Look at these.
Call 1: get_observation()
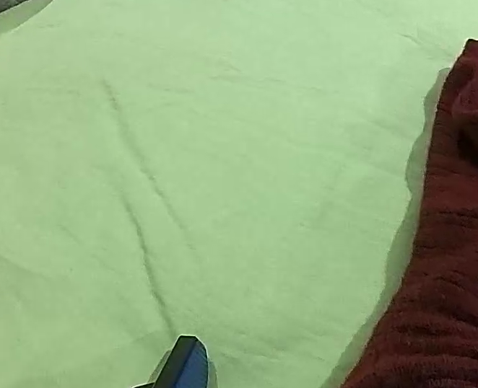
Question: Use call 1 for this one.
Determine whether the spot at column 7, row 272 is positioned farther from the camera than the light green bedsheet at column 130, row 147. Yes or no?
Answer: no

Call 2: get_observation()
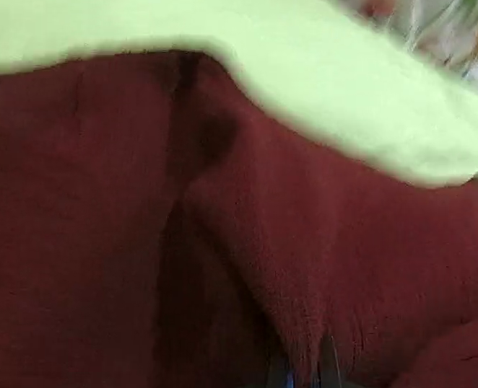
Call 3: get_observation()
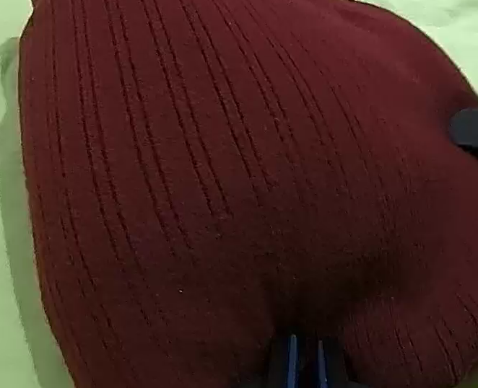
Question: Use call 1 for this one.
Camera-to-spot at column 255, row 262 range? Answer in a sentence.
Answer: The depth of the spot at column 255, row 262 is 5.5 in.

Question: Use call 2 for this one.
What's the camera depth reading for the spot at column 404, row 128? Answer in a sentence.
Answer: The spot at column 404, row 128 is at a depth of 14.8 in.

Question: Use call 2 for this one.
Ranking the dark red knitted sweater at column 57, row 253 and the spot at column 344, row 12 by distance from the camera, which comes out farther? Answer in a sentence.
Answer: Of the two, the dark red knitted sweater at column 57, row 253 and the spot at column 344, row 12, the farther is the spot at column 344, row 12.

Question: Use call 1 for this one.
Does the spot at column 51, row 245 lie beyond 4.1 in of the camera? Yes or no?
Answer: yes

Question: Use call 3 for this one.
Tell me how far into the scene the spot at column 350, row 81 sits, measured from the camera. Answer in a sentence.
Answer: The spot at column 350, row 81 is at a depth of 5.5 in.

